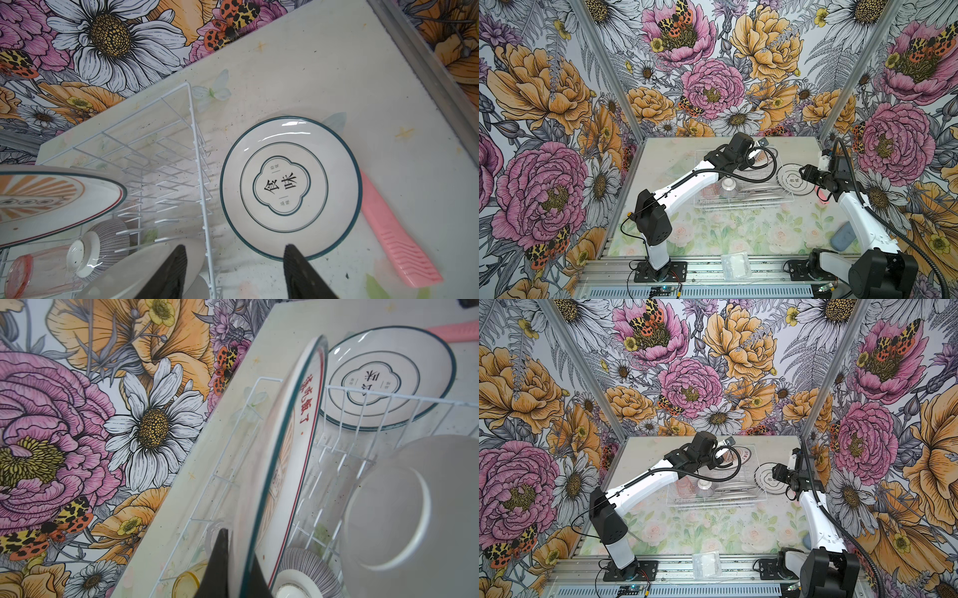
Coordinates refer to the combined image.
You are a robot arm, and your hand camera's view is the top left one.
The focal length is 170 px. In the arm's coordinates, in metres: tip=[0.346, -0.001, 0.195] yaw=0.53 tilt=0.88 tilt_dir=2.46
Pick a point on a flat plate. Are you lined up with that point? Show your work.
Flat plate: pixel (290, 144)
Spot straight below the gripper: (278, 233)
Offset right in the image ≈ 0.029 m
Offset up in the image ≈ 0.125 m
Image right, in the arm's axes = (cos(yaw), sin(yaw)) = (cos(0.53), sin(0.53)) = (0.863, 0.506)
Image up, in the arm's axes = (-sin(yaw), cos(yaw)) = (-0.506, 0.863)
Move = offset right × image right + offset up × image up = 0.029 × (0.863, 0.506) + 0.125 × (-0.506, 0.863) = (-0.038, 0.123) m
New position = tip + move = (0.346, -0.001) + (-0.038, 0.123) = (0.308, 0.122) m
Distance to move = √((-0.038)² + 0.123²) = 0.129 m
Lined up (within 0.02 m)? 0.129 ≥ 0.02, so no
